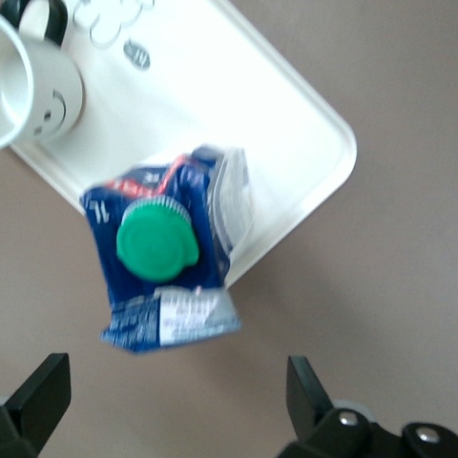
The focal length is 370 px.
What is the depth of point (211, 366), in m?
0.392
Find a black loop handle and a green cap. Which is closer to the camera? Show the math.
Black loop handle: pixel (58, 26), depth ≈ 29.9 cm
Green cap: pixel (156, 238), depth ≈ 15.5 cm
Depths: 15.5 < 29.9
Closer to the camera: green cap
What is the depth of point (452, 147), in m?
0.303
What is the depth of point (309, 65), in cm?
30.1
